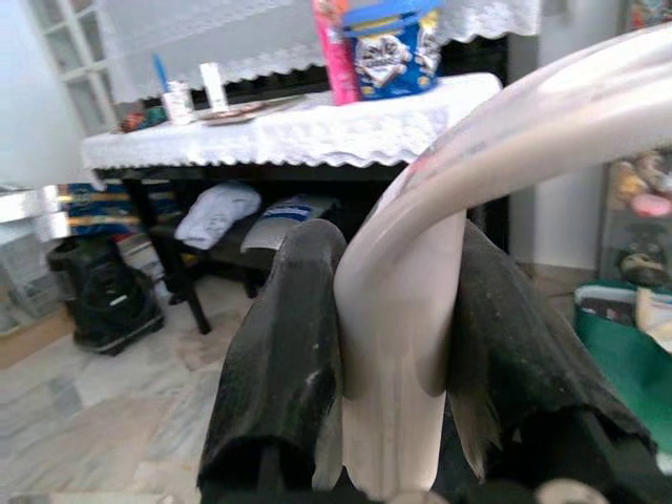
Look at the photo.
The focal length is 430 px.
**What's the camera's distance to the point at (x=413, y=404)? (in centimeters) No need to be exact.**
~8 centimeters

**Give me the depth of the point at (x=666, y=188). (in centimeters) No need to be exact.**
~89 centimeters

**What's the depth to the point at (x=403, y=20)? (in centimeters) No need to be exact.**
~77 centimeters

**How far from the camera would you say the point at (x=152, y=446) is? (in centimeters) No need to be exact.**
~111 centimeters

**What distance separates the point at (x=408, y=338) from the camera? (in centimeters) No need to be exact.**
~7 centimeters

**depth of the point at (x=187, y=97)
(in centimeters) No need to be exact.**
~124 centimeters

